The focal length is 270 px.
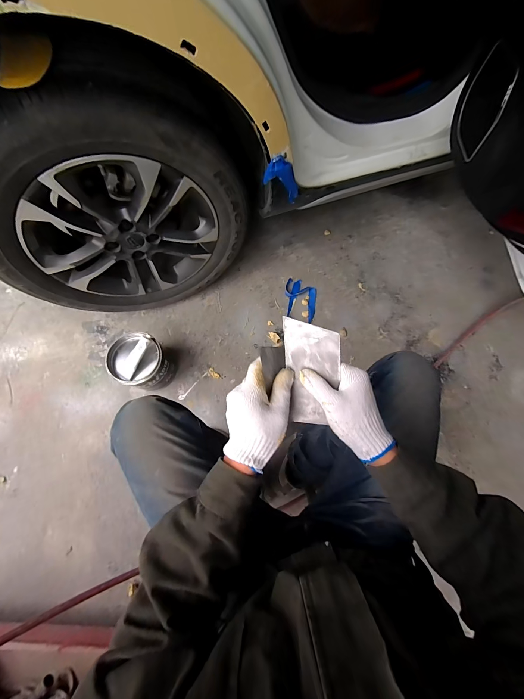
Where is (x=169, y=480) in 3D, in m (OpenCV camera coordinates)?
(-0.145, 0.207, 0.420)

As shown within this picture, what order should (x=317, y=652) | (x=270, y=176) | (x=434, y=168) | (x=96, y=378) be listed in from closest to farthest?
1. (x=317, y=652)
2. (x=270, y=176)
3. (x=434, y=168)
4. (x=96, y=378)

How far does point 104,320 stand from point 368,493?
3.092 feet

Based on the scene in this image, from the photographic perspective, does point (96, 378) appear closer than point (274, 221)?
Yes

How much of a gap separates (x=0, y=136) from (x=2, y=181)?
0.076 metres

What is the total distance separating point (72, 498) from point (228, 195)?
3.079 ft

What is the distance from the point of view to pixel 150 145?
1.496ft

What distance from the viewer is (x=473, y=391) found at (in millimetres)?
875

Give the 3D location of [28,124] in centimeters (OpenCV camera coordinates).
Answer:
(-33.3, -32.1, 38.1)

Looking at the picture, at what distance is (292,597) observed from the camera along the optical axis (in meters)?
0.274

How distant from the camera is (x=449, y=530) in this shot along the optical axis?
0.950ft

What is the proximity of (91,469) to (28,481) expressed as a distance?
0.556ft

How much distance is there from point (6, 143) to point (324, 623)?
0.703 m

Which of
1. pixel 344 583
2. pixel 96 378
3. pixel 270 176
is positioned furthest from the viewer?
pixel 96 378

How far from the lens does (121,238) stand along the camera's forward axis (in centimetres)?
63.6

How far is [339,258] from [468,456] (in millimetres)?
782

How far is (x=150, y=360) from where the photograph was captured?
75.5 centimetres

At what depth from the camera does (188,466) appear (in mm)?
438

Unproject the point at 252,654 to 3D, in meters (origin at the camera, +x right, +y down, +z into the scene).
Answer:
(-0.008, 0.262, 0.229)

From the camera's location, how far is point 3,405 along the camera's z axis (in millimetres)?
849

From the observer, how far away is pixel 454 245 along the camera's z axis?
103.4cm

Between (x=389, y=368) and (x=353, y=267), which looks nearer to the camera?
(x=389, y=368)

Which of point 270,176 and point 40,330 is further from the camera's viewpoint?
point 40,330
